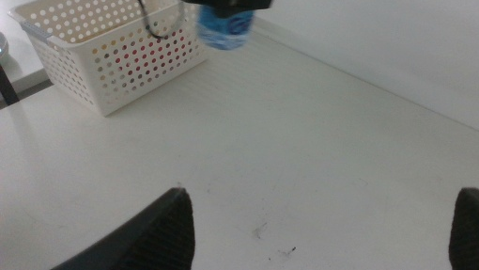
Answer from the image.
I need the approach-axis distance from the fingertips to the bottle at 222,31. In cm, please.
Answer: 35.7 centimeters forward.
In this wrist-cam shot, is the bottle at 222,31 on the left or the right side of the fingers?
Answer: I'm going with left.
